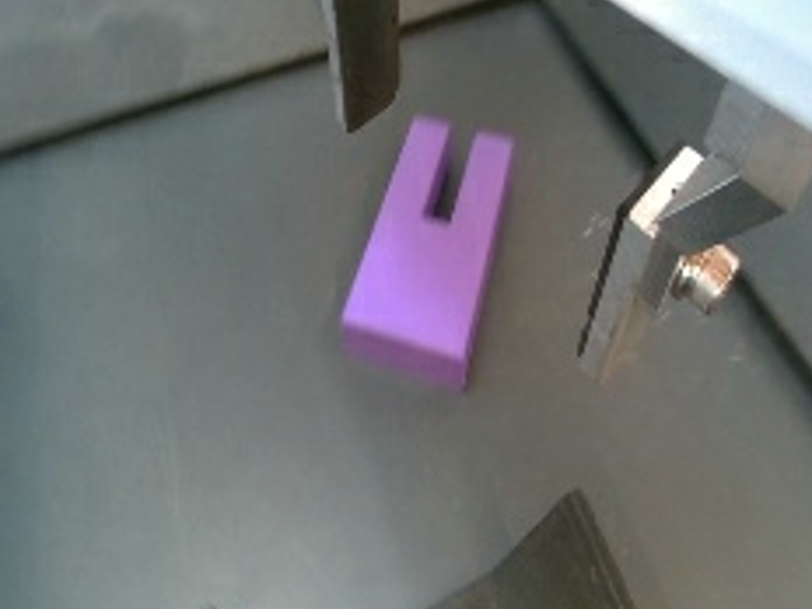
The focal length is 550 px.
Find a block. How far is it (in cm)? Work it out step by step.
Pixel: (414, 302)
Endpoints: (374, 238), (487, 262)
Span in the image = √((487 - 374)² + (262 - 238)²) = 116 px
Actual span ≈ 5.0 cm
Depth = focal length × actual span / span in the image = 550 × 5.0 / 116 = 23.7 cm
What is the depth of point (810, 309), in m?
0.224
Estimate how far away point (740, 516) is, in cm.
20.4
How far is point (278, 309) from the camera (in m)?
0.249
